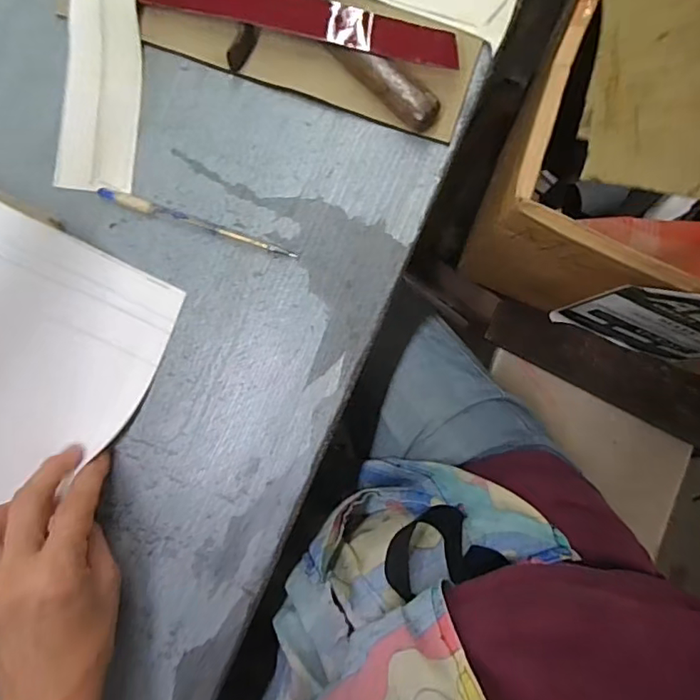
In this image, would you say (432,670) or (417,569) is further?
(417,569)

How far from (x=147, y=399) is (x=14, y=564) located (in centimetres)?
12.0

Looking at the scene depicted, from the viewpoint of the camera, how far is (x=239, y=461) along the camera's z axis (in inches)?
15.21

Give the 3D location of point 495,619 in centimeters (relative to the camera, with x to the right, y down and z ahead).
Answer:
(7.1, 13.0, 26.2)

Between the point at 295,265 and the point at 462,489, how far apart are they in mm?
215

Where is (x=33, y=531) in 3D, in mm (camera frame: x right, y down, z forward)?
(-184, 106, 333)

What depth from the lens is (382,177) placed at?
38.6 cm

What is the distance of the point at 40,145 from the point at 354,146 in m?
0.227

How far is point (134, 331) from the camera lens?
38.9 cm

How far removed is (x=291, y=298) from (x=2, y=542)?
0.223 meters

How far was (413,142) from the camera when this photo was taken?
0.383 meters

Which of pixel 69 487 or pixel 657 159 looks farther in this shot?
pixel 69 487

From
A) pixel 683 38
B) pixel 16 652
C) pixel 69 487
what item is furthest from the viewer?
pixel 69 487

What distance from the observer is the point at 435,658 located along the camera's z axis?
0.832 feet

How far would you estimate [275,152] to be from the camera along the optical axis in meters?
0.390

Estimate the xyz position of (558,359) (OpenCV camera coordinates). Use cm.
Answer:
(23.2, 1.0, 58.6)

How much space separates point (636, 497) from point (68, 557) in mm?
542

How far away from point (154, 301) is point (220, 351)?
0.191 feet

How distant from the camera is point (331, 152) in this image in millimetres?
387

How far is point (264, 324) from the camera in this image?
0.388 m

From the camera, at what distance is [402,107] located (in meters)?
0.363

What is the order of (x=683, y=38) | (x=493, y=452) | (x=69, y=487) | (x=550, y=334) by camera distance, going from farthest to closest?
1. (x=550, y=334)
2. (x=493, y=452)
3. (x=69, y=487)
4. (x=683, y=38)
